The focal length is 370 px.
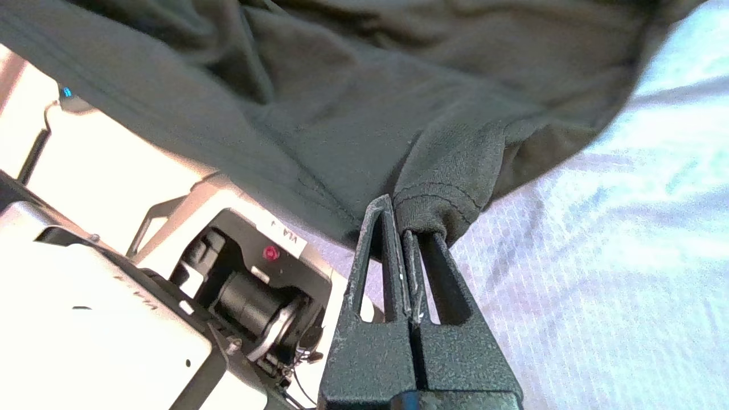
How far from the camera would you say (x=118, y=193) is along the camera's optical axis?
3.606 feet

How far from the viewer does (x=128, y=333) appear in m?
0.351

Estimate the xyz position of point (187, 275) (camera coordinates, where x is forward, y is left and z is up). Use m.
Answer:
(0.784, 0.386, -0.149)

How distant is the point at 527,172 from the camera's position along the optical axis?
261mm

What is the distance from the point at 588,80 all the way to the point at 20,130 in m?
1.606

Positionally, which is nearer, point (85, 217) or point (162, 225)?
point (162, 225)

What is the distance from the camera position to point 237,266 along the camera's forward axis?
2.515ft

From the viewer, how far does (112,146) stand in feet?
3.674

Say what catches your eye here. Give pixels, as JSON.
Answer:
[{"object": "hem", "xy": [441, 201]}]

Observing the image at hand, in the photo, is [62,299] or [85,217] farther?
[85,217]

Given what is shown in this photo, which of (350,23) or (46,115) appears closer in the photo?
(350,23)

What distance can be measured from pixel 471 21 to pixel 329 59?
9.8 centimetres

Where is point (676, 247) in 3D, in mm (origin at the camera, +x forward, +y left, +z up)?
(239, -204, -27)

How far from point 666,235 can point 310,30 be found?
27.3 cm

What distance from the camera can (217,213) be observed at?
2.339 ft

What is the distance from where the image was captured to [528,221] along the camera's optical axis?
0.269 metres

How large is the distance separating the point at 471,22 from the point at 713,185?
190mm

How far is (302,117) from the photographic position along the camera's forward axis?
24.1 cm
